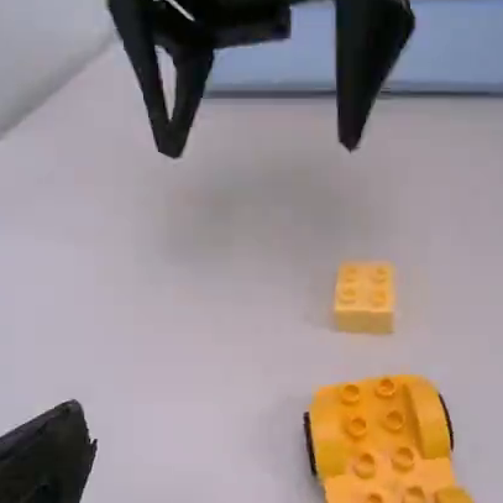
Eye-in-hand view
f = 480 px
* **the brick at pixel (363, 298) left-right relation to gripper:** right
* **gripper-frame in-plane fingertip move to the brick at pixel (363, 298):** right by 2.2 centimetres, then down by 6.5 centimetres
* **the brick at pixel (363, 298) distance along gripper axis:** 15.2 centimetres
